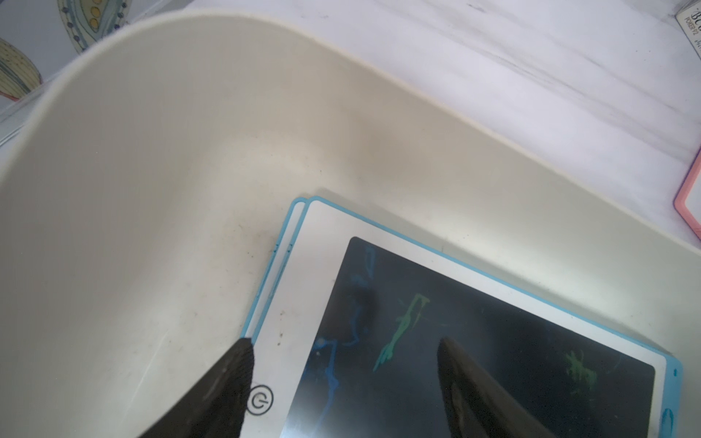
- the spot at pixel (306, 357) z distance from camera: 5.0 inches.
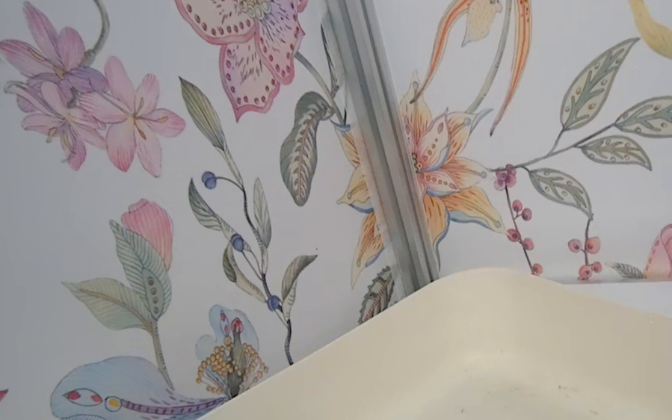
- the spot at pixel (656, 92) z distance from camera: 16.1 inches.
